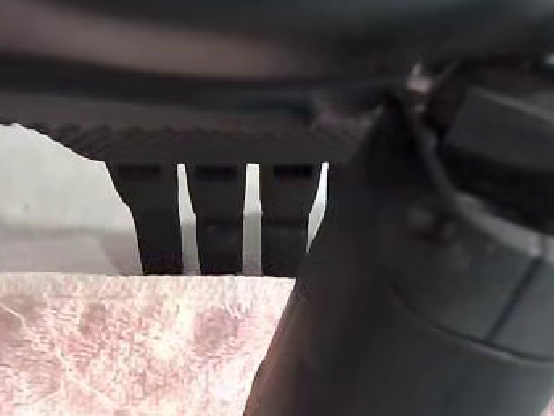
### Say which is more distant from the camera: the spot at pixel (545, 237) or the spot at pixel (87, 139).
spot at pixel (87, 139)

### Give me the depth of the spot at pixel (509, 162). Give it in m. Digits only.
0.046

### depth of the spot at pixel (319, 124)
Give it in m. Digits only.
0.066

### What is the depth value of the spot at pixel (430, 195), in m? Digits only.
0.046

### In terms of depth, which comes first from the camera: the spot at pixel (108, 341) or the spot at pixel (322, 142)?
spot at pixel (322, 142)

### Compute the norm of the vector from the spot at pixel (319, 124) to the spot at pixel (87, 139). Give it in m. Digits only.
0.036

